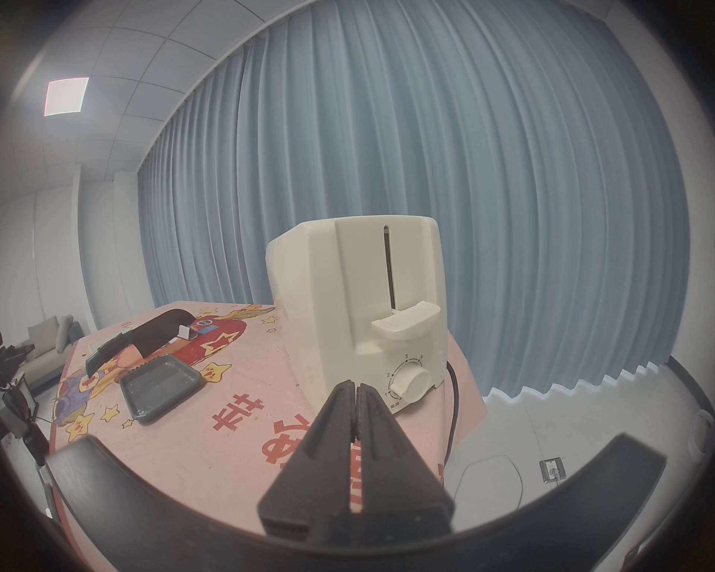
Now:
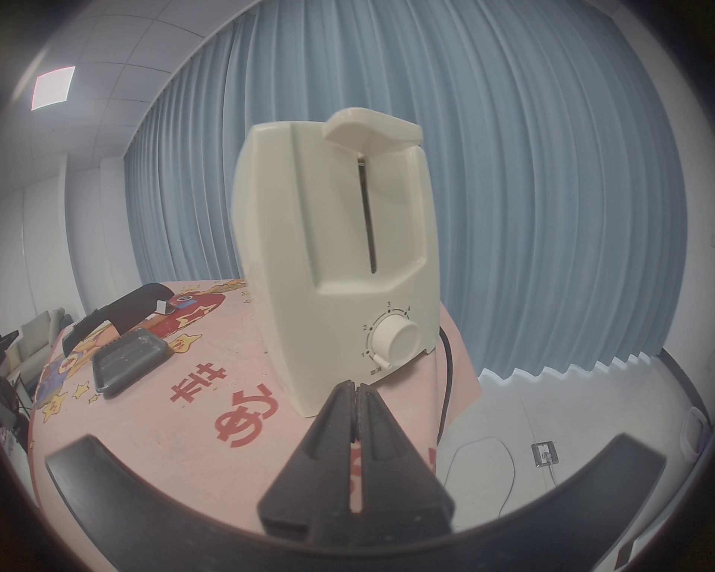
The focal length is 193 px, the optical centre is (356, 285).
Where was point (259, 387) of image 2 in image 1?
[297, 417]
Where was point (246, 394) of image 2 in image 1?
[286, 423]
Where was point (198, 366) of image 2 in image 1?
[234, 397]
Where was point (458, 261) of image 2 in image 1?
[465, 283]
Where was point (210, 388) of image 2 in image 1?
[251, 418]
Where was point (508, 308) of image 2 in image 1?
[515, 328]
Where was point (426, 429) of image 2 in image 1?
[436, 450]
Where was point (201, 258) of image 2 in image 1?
[213, 276]
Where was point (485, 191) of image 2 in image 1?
[490, 214]
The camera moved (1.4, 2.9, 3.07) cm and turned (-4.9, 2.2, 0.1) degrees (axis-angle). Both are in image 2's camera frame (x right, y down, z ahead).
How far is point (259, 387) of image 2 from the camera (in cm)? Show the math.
Match in image 1: (297, 417)
Lens distortion: too large to triangulate
Estimated depth: about 12.7 cm
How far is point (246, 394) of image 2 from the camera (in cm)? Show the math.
Match in image 1: (286, 423)
Lens distortion: too large to triangulate
Estimated depth: about 12.0 cm
